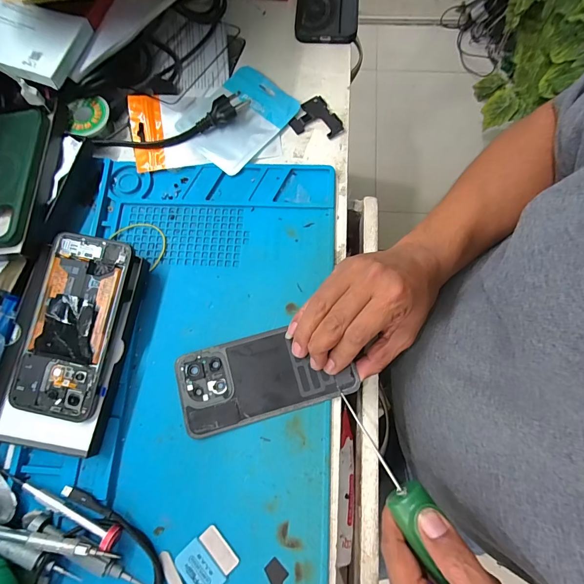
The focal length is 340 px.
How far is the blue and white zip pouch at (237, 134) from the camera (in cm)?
37.7
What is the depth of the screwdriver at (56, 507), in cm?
27.6
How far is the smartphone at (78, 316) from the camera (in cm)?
30.1
